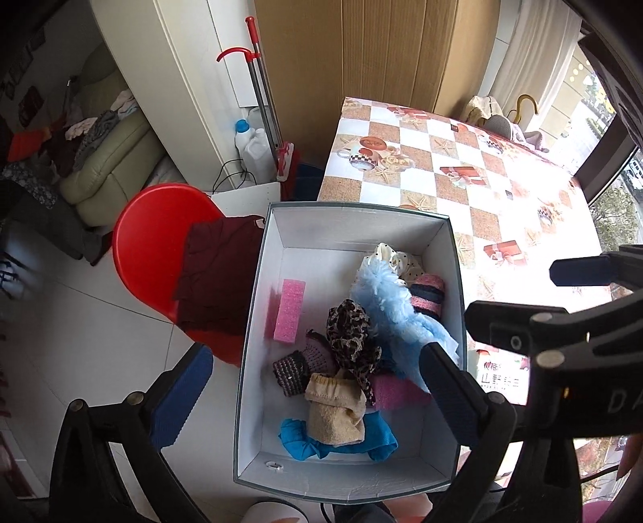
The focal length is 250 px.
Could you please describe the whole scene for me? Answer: The view looks down into an open grey box containing several soft, colourful items, including a fluffy light blue one, a leopard-print one and a beige one. To the left are a red chair with a dark maroon cloth on it and a green armchair piled with clothes, while a table with a checked cover stands to the right near a window. Black mechanical arms with blue pads reach in from the lower edges.
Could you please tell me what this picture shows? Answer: It shows a grey box holding colourful fabric items and a pink block, set in a room between a red chair and a table with a checked, patterned cover, with black gripper parts at the edges.
Tell me the distance from the camera to pixel (141, 207). In metres, please. Answer: 0.44
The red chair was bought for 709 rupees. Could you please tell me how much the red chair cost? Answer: 709 rupees
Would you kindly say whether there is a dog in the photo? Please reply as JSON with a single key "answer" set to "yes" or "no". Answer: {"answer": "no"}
What's the distance between the table @ (454, 161) and the blue cloth @ (297, 439), in metres? Answer: 0.53
